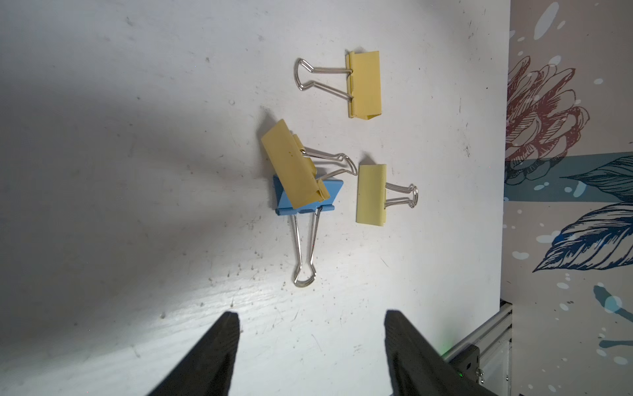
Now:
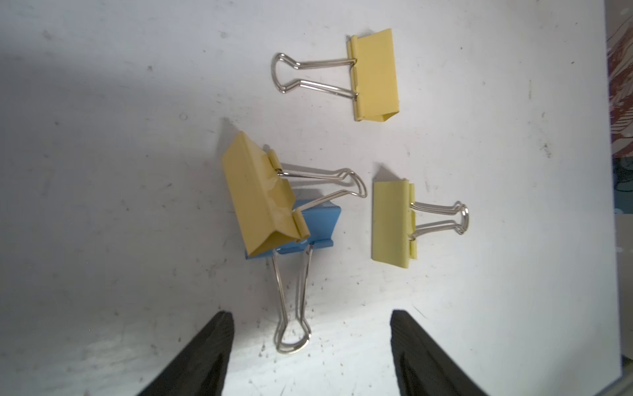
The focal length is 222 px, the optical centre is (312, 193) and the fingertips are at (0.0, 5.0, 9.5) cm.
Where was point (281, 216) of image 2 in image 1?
[314, 181]
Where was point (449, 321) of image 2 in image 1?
[402, 269]
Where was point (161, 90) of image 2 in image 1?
[215, 78]
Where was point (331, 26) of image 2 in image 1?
[335, 41]
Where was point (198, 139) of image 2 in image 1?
[242, 121]
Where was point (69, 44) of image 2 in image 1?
[146, 32]
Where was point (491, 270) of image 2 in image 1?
[429, 235]
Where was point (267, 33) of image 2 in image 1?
[291, 41]
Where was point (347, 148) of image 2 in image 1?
[343, 137]
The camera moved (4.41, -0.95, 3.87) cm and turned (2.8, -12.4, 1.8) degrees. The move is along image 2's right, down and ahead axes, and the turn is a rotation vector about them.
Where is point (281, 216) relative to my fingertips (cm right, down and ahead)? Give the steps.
Match in image 1: (314, 181)
Lens distortion: small
Without the rotation = (314, 181) rotated by (-2.8, 12.4, -1.8) degrees = (363, 191)
Disparity in x = 363 - 281 = 82 px
Pixels from centre = 363 - 312 = 51 px
Depth = (focal length * move right - pixels from centre * move ahead) / disparity = (222 * 4.41 - 51 * 3.87) / 82 = (979.02 - 197.37) / 82 = 781.65 / 82 = 9.5 cm
Right of the camera = (x - centre x) * depth / focal length = (281 - 312) * 9.5 / 222 = -1.3 cm
Down from the camera = (y - centre y) * depth / focal length = (216 - 193) * 9.5 / 222 = 1.0 cm
Offset = (right, down, depth) - fingertips = (-1.3, 1.0, 9.5) - (0.0, 5.0, 9.5) = (-1.3, -4.0, 0.0) cm
Between the fingers? no
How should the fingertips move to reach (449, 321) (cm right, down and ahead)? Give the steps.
Match in image 1: (402, 269)
Lens distortion: small
Without the rotation = (402, 269) rotated by (-2.8, 12.4, -1.8) degrees = (470, 288)
Disparity in y = 288 - 321 = -33 px
Pixels from centre = 288 - 193 = 95 px
Depth = (focal length * move down - pixels from centre * move ahead) / disparity = (222 * (-0.95) - 95 * 3.87) / (-33) = (-210.9 - 367.65) / (-33) = -578.55 / (-33) = 17.5 cm
Right of the camera: about 10.8 cm
Down from the camera: about 9.4 cm
Offset = (right, down, depth) - fingertips = (10.8, 9.4, 17.5) - (0.0, 5.0, 9.5) = (10.8, 4.4, 8.0) cm
Between the fingers? no
